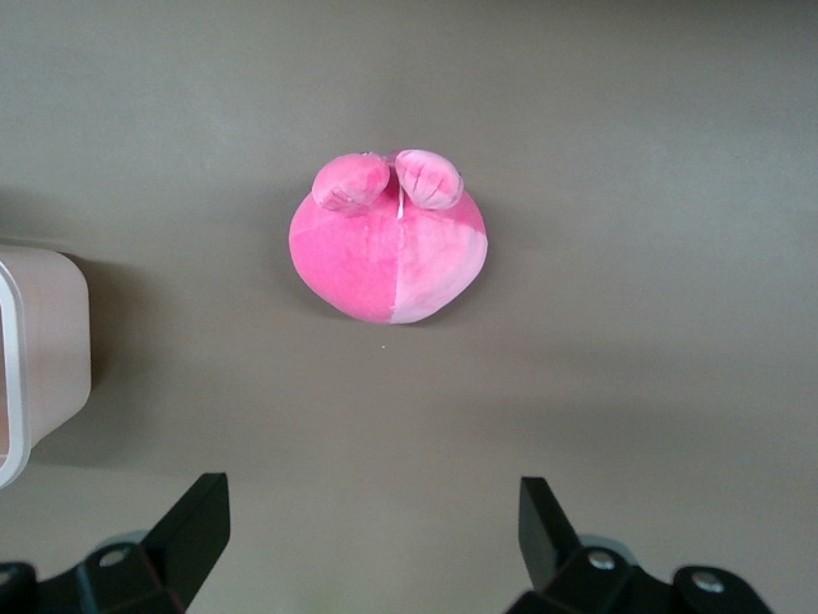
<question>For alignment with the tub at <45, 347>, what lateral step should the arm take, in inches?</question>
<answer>Left by 13.0 inches.</answer>
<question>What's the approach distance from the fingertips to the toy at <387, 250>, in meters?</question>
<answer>0.257 meters.</answer>
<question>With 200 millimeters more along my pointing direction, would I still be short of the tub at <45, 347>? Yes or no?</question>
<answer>Yes.</answer>
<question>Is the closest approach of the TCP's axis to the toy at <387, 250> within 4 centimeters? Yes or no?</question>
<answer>No.</answer>
